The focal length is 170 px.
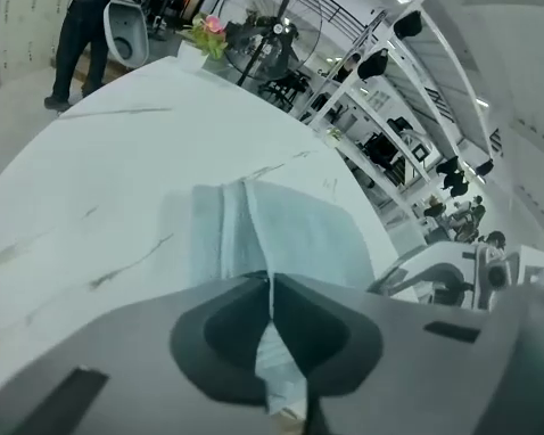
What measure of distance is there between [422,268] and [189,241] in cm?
21.1

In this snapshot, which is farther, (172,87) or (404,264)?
(172,87)

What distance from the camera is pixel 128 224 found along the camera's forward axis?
117 mm

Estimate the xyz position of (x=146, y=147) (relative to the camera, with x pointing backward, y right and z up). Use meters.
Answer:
(-0.160, -0.146, 0.077)

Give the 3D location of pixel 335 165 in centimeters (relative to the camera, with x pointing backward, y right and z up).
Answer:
(-51.9, 20.6, 16.4)

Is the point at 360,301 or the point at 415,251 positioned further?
the point at 415,251

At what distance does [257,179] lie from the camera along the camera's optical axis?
24.7cm

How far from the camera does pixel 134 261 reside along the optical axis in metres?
0.109

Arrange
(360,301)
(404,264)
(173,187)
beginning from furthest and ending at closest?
1. (173,187)
2. (404,264)
3. (360,301)

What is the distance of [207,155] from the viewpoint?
21.4 centimetres

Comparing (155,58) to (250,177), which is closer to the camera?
(250,177)

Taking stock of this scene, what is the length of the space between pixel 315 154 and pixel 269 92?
101.05 inches

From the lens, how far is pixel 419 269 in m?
0.128

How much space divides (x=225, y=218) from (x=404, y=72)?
1559mm

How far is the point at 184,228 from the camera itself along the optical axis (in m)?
0.147

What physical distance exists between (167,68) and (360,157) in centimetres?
168.9

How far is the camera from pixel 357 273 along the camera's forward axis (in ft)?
0.832

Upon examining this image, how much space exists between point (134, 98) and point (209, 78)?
29.3 cm

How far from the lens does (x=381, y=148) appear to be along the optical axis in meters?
2.302

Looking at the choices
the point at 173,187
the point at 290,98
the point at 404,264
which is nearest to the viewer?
the point at 404,264

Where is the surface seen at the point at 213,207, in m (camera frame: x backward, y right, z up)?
(-0.177, -0.062, 0.009)

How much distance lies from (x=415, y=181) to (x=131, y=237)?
289.9 centimetres

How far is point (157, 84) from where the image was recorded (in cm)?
22.7
